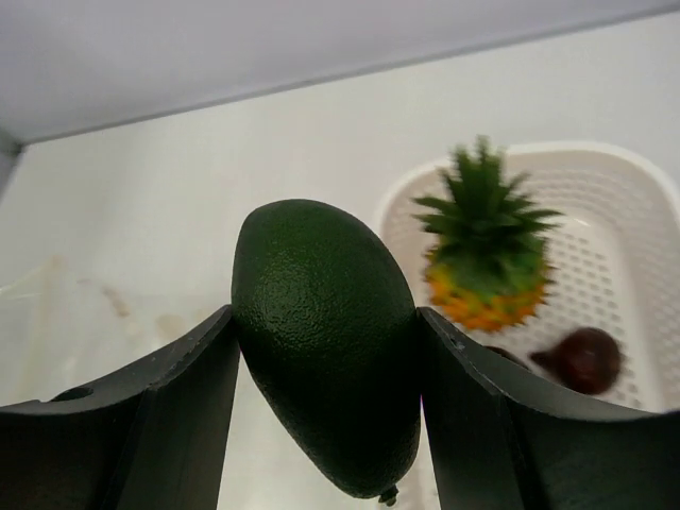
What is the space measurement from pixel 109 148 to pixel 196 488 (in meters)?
0.743

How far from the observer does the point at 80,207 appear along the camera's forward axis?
0.653 meters

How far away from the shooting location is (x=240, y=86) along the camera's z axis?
64.7cm

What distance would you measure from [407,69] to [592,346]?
0.435 meters

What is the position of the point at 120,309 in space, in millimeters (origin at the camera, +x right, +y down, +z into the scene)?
(-284, 66, 535)

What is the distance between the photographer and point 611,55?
0.490 meters

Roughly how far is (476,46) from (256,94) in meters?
0.329

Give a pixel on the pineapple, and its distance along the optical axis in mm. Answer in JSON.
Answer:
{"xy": [483, 255], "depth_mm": 284}

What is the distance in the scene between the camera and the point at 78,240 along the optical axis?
619 millimetres

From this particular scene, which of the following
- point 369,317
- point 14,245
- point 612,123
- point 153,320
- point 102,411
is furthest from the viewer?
point 14,245

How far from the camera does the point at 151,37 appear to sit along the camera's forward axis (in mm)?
580

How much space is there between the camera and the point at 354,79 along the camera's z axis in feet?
1.972

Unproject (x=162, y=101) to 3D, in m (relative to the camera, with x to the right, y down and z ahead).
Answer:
(-0.295, -0.261, 0.685)

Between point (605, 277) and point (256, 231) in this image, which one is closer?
point (256, 231)

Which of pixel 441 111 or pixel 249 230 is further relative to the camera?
pixel 441 111

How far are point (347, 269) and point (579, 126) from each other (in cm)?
45.5

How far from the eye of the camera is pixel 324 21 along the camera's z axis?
1.786 ft

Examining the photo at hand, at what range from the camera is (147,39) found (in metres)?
0.582
